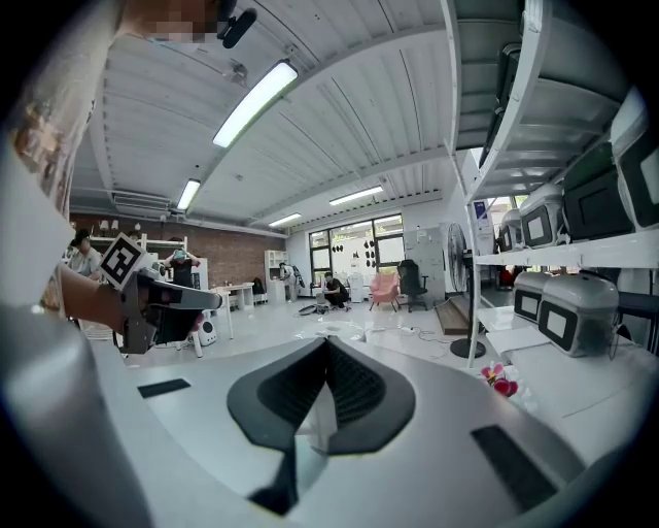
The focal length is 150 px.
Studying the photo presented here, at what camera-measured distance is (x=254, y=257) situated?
516.2 centimetres

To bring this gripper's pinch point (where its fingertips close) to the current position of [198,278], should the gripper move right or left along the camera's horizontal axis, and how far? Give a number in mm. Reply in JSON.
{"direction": "left", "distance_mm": 1799}

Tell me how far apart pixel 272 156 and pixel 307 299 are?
14.176 ft

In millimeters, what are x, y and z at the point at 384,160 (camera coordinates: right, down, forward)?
(994, -1828, 2442)

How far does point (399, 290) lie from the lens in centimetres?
347.4

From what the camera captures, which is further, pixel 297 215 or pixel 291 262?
pixel 291 262

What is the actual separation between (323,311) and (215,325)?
2474 mm

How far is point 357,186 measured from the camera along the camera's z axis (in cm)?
337.1

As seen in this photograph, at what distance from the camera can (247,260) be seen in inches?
194.33

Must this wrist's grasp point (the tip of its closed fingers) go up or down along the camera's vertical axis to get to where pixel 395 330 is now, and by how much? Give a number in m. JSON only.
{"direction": "down", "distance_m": 1.051}

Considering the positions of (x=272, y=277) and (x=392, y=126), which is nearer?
(x=392, y=126)

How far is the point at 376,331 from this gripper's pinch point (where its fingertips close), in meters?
2.589

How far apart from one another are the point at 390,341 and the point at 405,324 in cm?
67.3

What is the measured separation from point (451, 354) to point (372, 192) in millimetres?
2922

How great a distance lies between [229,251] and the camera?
174.31 inches

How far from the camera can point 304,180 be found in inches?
119.14

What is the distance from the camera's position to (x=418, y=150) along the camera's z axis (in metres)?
2.082

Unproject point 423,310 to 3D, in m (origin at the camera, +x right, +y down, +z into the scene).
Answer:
(1.990, 1.050, 2.917)

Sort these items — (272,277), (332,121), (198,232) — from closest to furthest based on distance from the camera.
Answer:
1. (332,121)
2. (198,232)
3. (272,277)

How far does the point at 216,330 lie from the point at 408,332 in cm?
343.4

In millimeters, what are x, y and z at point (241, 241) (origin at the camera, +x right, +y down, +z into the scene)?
(-2959, -653, 4785)

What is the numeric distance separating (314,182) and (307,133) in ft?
4.286

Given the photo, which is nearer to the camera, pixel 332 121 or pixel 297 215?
pixel 332 121

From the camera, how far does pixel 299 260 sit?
223.00 inches

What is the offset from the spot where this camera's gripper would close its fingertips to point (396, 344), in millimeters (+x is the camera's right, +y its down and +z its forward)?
(899, 1057, 1718)

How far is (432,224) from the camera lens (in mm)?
3555

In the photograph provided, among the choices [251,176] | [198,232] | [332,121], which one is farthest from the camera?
[198,232]
